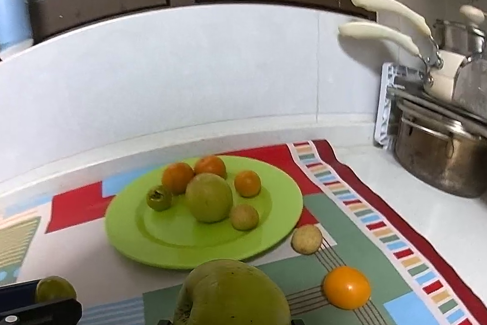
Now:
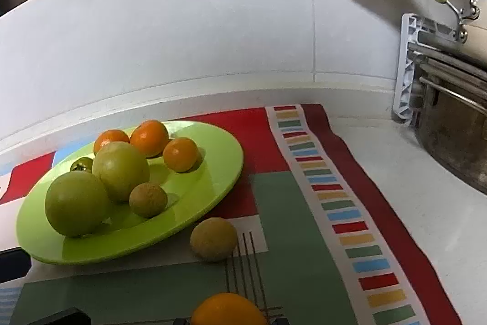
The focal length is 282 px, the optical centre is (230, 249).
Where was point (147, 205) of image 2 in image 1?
[248, 220]
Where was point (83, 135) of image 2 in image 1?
[129, 167]
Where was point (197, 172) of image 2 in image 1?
[261, 196]
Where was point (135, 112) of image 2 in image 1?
[179, 148]
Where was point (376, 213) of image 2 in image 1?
[388, 215]
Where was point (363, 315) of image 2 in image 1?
[402, 271]
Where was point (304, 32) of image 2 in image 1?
[311, 81]
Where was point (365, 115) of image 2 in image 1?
[354, 144]
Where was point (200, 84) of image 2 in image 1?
[233, 124]
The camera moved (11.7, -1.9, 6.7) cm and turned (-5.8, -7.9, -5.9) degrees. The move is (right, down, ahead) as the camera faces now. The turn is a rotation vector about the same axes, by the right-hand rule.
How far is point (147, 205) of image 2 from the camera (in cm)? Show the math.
In image 1: (248, 220)
Lens distortion: small
Corrected for the turn = (248, 220) rotated by (5.8, 7.9, 5.9) degrees = (293, 194)
Disparity in x = 293 − 147 = 146 px
Pixels from centre = 293 − 230 = 63 px
Depth = (focal length × move right − pixels from centre × move ahead) / disparity = (282 × 11.7 − 63 × 6.7) / 146 = (3299.4 − 422.1) / 146 = 2877.3 / 146 = 19.7 cm
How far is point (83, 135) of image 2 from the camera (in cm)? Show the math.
In image 1: (129, 167)
Lens distortion: too large to triangulate
Depth ≈ 31.8 cm
